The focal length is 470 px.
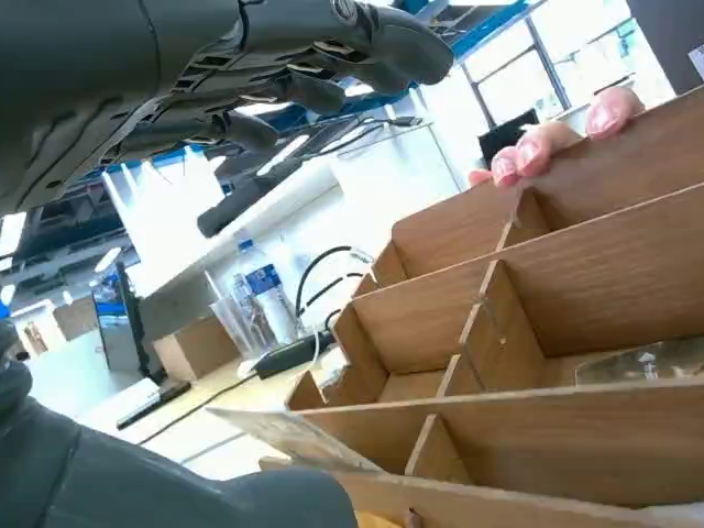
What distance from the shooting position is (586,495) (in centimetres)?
13.8

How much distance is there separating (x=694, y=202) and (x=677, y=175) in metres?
0.048

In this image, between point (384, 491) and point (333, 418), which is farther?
point (333, 418)

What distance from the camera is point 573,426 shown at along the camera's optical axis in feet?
0.427

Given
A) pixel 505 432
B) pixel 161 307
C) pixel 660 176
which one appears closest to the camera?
pixel 505 432

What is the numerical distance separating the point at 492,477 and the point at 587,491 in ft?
0.097

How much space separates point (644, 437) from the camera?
0.119 metres

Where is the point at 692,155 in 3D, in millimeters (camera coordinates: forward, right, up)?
(181, 129, 41)

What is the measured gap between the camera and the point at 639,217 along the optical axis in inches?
6.22

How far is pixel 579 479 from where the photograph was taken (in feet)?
0.449

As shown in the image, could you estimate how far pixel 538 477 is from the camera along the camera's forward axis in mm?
145

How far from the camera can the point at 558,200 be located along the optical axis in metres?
0.219

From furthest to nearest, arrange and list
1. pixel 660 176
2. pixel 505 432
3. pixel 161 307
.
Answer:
pixel 161 307
pixel 660 176
pixel 505 432

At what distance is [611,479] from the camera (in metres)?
0.131

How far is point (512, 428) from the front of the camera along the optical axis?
142mm

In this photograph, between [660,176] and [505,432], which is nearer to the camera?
[505,432]

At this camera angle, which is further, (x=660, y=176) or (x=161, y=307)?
(x=161, y=307)

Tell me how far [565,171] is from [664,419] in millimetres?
126

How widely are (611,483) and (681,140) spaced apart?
0.130m

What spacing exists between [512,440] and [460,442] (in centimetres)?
1.9

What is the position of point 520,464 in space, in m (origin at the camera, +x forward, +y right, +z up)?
(0.147, 0.052, -0.062)

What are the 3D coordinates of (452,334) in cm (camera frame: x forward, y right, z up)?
(22.9, 4.8, -3.4)

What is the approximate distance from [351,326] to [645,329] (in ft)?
0.452
